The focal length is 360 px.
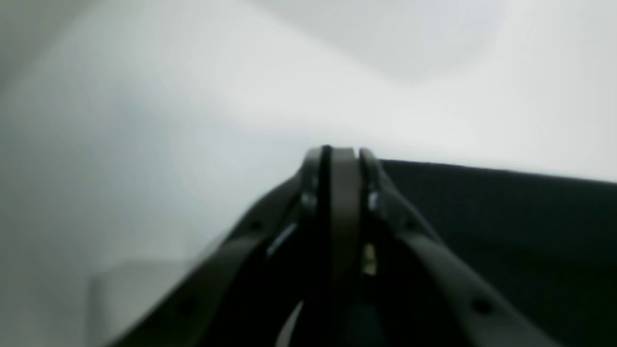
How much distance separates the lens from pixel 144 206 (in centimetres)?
17.6

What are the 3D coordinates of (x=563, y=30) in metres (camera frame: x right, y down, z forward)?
(0.129, -0.072, 0.171)

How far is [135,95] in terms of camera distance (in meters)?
0.18

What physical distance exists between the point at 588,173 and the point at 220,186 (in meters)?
0.18

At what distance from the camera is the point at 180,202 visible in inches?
6.95

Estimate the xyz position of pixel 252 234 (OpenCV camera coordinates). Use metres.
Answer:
(-0.013, 0.014, 0.084)

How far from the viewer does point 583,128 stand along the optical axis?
164 mm

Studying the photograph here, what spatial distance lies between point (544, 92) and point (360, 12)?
0.10 meters

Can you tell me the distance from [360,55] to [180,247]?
0.418 ft

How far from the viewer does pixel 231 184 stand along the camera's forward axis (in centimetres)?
17.6

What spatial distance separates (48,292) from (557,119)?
25.6 centimetres

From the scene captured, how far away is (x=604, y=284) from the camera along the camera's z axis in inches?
5.70

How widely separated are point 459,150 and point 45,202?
0.20m

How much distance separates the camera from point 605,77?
0.17m

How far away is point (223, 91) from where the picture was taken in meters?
0.18

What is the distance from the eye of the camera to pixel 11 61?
0.19 metres

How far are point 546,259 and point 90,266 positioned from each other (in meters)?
0.21

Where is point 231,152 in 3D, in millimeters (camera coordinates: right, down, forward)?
(-37, -10, 177)
